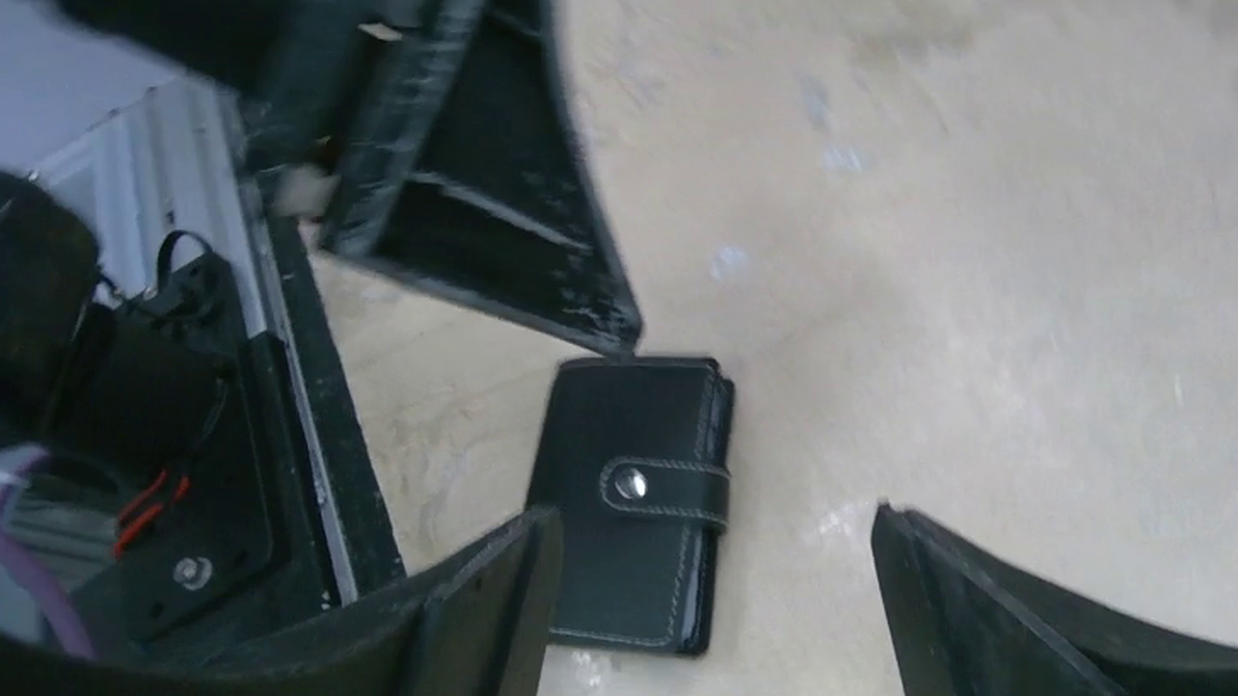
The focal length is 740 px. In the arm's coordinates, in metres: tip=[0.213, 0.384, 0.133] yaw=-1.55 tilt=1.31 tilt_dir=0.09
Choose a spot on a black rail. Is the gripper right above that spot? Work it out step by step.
Black rail: at (329, 436)
Spot straight below the gripper: (806, 654)
Offset right in the picture ≈ -0.219 m
Offset up in the picture ≈ 0.107 m
Picture right, in the arm's axes = (cos(yaw), sin(yaw)) = (cos(-1.55), sin(-1.55)) = (0.021, -1.000)
Picture up, in the arm's axes = (-sin(yaw), cos(yaw)) = (1.000, 0.021)
Move = offset right * picture right + offset up * picture up = -0.219 * (0.021, -1.000) + 0.107 * (1.000, 0.021) = (0.102, 0.221) m
Target = tip + move = (0.213, 0.384) + (0.102, 0.221) = (0.315, 0.605) m
Distance to move = sqrt(0.102^2 + 0.221^2) = 0.243 m
Lined up (within 0.02 m)? 0.243 >= 0.02, so no
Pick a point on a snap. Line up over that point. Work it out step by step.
Snap: at (631, 484)
Spot straight below the gripper: (806, 654)
Offset right in the picture ≈ -0.053 m
Offset up in the picture ≈ 0.052 m
Picture right, in the arm's axes = (cos(yaw), sin(yaw)) = (cos(-1.55), sin(-1.55)) = (0.021, -1.000)
Picture up, in the arm's axes = (-sin(yaw), cos(yaw)) = (1.000, 0.021)
Move = offset right * picture right + offset up * picture up = -0.053 * (0.021, -1.000) + 0.052 * (1.000, 0.021) = (0.051, 0.054) m
Target = tip + move = (0.213, 0.384) + (0.051, 0.054) = (0.264, 0.438) m
Distance to move = sqrt(0.051^2 + 0.054^2) = 0.074 m
Already lined up (within 0.02 m)? 0.074 >= 0.02, so no
